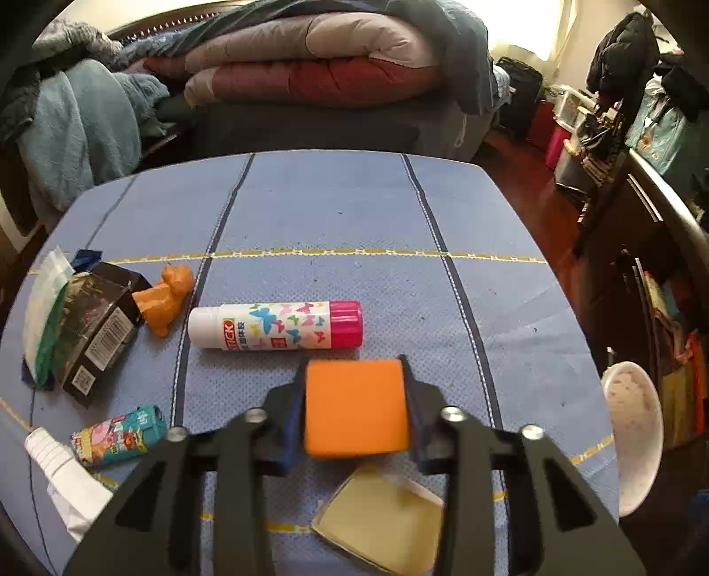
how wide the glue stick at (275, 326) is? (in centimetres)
2.2 cm
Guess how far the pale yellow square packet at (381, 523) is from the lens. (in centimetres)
7.5 cm
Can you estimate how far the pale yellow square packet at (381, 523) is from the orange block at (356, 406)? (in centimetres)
5.0 cm
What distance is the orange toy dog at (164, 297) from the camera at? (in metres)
0.123 m
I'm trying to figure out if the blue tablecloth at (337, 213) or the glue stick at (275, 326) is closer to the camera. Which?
the glue stick
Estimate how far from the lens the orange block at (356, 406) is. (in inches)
3.5 in
